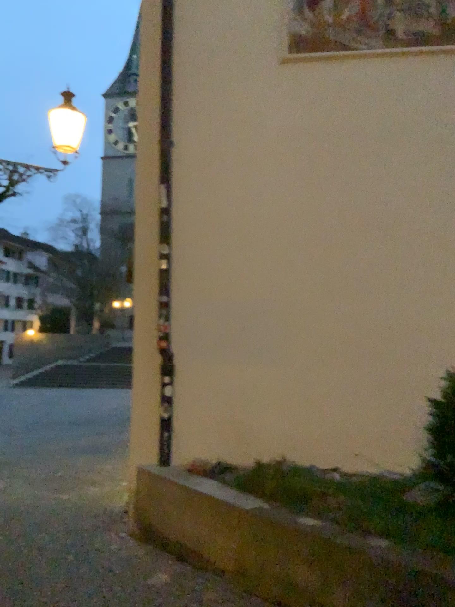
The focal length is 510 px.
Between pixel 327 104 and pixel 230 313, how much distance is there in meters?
2.06

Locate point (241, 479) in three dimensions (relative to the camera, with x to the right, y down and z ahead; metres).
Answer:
(0.12, 1.39, 3.88)

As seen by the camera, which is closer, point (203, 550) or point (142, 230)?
point (203, 550)

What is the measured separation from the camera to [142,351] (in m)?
4.40

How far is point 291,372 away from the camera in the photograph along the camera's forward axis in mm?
4426

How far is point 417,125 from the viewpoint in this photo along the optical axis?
4.43 m

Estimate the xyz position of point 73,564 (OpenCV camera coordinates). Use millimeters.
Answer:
(-1152, 2012, 3824)

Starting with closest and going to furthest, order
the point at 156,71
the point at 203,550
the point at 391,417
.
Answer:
the point at 203,550, the point at 391,417, the point at 156,71

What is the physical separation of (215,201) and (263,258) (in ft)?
2.23

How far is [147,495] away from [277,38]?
13.8 ft

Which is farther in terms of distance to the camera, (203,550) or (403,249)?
(403,249)

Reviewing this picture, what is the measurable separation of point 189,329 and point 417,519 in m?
2.42

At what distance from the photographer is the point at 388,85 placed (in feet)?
14.7

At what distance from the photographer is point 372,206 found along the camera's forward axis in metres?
4.43

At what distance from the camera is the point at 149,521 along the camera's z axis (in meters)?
4.27

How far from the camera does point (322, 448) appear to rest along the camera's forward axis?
14.2 feet

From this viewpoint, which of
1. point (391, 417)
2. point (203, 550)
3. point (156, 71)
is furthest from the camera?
point (156, 71)

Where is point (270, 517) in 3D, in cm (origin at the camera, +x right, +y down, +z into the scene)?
(27, 139, 320)

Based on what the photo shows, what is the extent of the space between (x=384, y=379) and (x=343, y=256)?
3.64ft

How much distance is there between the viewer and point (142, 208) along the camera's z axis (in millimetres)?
4602

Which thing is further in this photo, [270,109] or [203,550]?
[270,109]

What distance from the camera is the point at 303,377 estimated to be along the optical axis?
441cm

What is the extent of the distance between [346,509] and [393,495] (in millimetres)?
325
